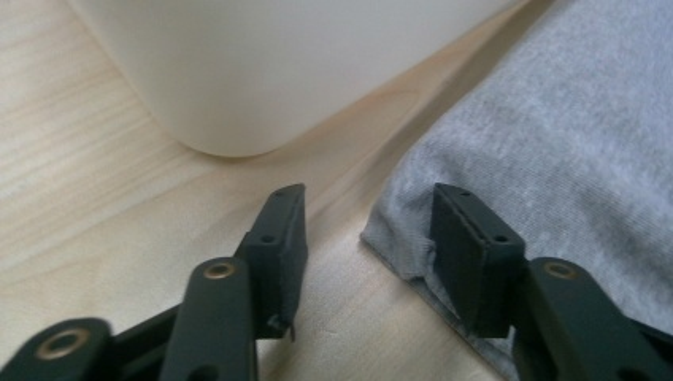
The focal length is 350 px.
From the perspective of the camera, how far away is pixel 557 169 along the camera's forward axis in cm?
12.3

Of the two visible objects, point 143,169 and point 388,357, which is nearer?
point 388,357

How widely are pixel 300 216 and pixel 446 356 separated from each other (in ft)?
0.201

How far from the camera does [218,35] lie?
72mm

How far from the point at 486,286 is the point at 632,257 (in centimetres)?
7.8

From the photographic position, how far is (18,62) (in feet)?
0.459

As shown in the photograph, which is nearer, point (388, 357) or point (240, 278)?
point (240, 278)

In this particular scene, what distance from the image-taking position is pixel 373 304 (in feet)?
0.351

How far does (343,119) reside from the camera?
14.0 cm

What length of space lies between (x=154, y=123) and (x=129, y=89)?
22mm

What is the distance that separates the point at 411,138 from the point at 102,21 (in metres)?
0.105

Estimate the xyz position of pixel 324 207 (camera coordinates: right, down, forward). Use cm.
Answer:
(-0.4, 0.6, 12.1)

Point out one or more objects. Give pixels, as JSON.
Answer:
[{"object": "grey fabric", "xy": [557, 134]}]

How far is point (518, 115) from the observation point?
13.2cm

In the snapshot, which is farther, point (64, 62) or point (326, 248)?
point (64, 62)

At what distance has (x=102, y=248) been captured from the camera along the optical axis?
108mm

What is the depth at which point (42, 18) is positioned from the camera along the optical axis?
15.3 cm

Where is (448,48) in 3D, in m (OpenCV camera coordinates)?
(0.054, -0.069, 0.166)
